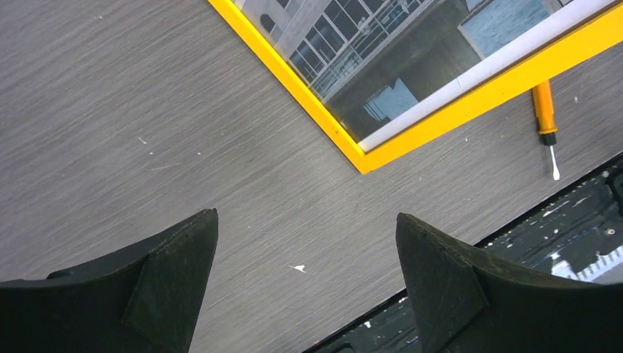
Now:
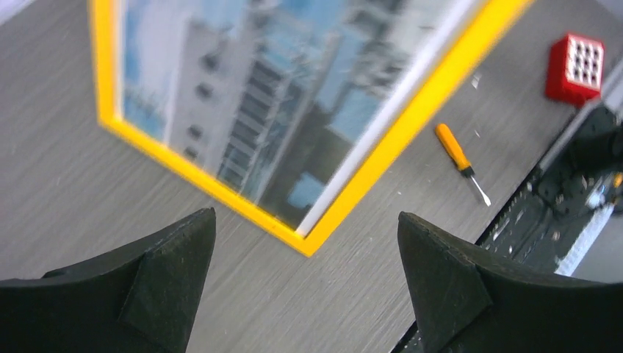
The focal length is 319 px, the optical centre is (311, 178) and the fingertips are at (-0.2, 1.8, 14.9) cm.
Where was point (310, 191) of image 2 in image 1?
[397, 103]
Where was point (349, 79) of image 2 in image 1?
out of view
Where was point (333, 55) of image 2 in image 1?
out of view
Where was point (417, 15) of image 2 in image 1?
out of view
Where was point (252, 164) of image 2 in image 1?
[339, 53]
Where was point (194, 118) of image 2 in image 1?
out of view
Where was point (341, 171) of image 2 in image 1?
[448, 90]
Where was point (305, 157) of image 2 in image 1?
[411, 61]
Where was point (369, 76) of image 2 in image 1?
out of view
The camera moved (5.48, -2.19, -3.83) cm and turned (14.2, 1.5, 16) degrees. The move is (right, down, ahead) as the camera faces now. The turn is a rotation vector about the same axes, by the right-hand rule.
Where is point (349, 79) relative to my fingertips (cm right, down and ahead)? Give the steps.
In image 1: out of view, so can't triangulate
Depth ≈ 25.3 cm
Right of the camera = (x − centre x) × depth / focal length = (349 − 311) × 25.3 / 319 = 3.0 cm
Down from the camera = (y − centre y) × depth / focal length = (79 − 178) × 25.3 / 319 = -7.9 cm
Offset = (right, down, depth) − fingertips = (3.0, -7.9, 25.3) − (-0.2, 1.8, 14.9) = (3.2, -9.7, 10.4) cm
Would closing now pinch that exact spot? no
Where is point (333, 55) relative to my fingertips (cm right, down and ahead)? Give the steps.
In image 1: out of view, so can't triangulate
Depth ≈ 24.6 cm
Right of the camera ≈ 1.8 cm
Down from the camera ≈ -9.6 cm
Offset = (right, down, depth) − fingertips = (1.8, -9.6, 24.6) − (-0.2, 1.8, 14.9) = (2.0, -11.4, 9.7) cm
Would closing now pinch that exact spot? no
